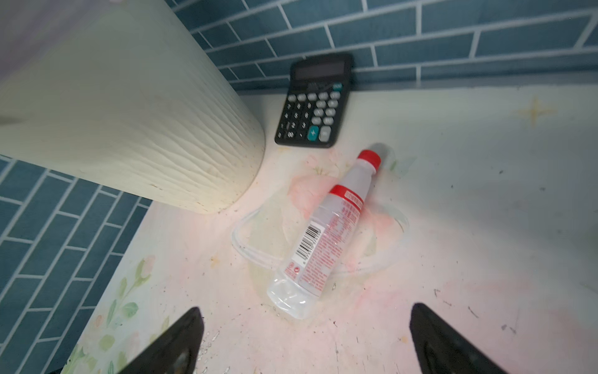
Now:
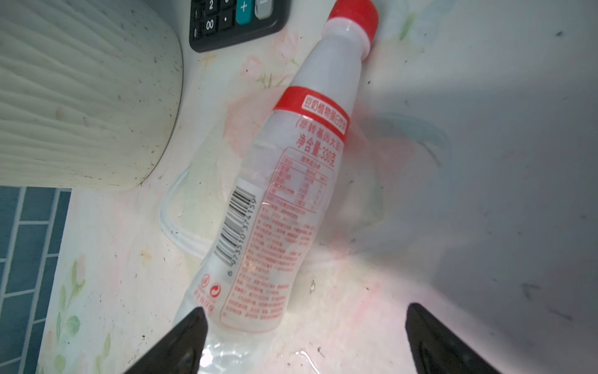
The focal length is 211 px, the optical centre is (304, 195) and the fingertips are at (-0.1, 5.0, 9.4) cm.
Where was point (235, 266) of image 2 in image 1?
[307, 260]
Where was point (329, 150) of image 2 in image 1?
[354, 216]
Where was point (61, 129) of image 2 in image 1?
[206, 177]
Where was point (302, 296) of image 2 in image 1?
[327, 291]
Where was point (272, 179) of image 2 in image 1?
[329, 224]
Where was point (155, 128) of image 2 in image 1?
[243, 181]
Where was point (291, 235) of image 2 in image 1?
[333, 250]
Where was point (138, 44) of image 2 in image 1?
[249, 137]
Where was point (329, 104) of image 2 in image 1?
[356, 196]
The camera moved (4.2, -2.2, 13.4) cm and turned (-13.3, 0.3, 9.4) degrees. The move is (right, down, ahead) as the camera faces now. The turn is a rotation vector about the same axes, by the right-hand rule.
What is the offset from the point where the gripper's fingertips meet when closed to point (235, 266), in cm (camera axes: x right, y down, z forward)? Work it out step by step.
Match in image 1: (307, 260)
Lens distortion: small
Corrected for the turn = (307, 260) rotated by (13.3, -0.3, -9.4) degrees = (312, 208)
Parallax in x = 312 - 235 = 77 px
Pixels from centre = 312 - 304 = 8 px
Depth = (focal length * move right - pixels from centre * move ahead) / parallax = (211 * 4.2 - 8 * 13.4) / 77 = (886.2 - 107.2) / 77 = 779 / 77 = 10.1 cm
Right of the camera ≈ -3.3 cm
Down from the camera ≈ 3.2 cm
From the fingertips = (right, down, depth) - fingertips = (-3.3, 3.2, 10.1) - (-0.1, 5.0, 9.4) = (-3.2, -1.8, 0.7) cm
If I closed now, would that point be between the fingertips? maybe
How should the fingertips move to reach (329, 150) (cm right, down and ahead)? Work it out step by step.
Match in image 1: (354, 216)
Lens distortion: small
Corrected for the turn = (354, 216) rotated by (13.3, -0.3, -9.4) degrees = (352, 159)
Parallax in x = 352 - 329 = 23 px
Pixels from centre = 352 - 304 = 48 px
Depth = (focal length * move right - pixels from centre * move ahead) / parallax = (211 * 4.2 - 48 * 13.4) / 23 = (886.2 - 643.2) / 23 = 243 / 23 = 10.6 cm
Right of the camera ≈ 1.3 cm
Down from the camera ≈ -2.1 cm
From the fingertips = (right, down, depth) - fingertips = (1.3, -2.1, 10.6) - (-0.1, 5.0, 9.4) = (1.4, -7.1, 1.2) cm
If I closed now, would that point be between the fingertips? no
